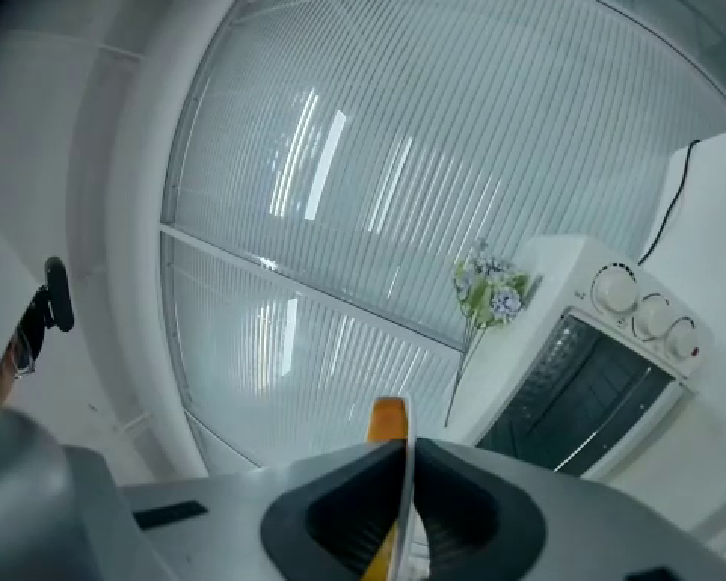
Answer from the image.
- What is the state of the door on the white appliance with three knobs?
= Shut
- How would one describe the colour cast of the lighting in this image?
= Cool and slightly bluish-green
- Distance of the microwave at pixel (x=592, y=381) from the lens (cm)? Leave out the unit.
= 27.9
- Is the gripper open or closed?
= The gripper is closed on a thin object held between its jaws.
